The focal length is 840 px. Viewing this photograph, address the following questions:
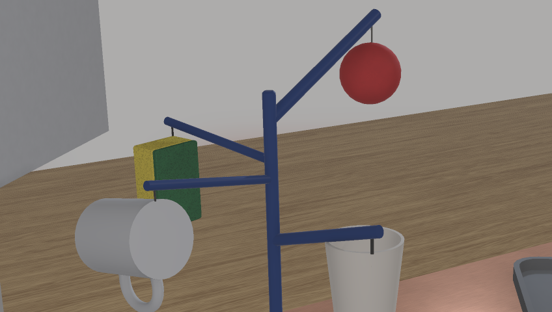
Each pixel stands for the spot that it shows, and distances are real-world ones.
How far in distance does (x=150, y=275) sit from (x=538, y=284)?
578 mm

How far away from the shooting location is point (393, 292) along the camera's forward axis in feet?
2.52

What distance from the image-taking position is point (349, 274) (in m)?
0.75

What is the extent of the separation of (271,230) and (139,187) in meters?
0.15

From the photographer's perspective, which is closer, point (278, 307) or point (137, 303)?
point (137, 303)

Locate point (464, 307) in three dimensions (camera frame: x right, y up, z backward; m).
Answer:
(0.228, -0.184, -1.012)

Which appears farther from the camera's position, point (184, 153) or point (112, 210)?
point (184, 153)

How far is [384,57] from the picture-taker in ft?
2.88

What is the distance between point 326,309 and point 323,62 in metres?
0.34

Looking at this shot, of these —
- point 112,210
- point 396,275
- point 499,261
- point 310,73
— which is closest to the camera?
point 112,210

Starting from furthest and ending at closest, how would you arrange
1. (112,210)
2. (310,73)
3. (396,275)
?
(310,73) > (396,275) > (112,210)

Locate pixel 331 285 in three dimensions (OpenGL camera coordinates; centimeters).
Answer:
(5.2, -12.1, -78.0)

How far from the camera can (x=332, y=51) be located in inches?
33.34

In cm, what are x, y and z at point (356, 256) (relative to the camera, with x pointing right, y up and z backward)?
(7.2, -9.0, -74.4)

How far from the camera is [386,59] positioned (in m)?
0.88

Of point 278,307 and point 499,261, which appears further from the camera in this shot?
point 499,261

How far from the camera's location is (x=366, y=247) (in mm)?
813

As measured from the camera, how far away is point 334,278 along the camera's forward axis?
0.77 m

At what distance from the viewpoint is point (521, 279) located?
3.412 ft

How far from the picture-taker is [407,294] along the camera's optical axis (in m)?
1.05

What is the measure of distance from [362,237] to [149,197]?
239mm

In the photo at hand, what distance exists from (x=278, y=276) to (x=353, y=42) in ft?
0.82
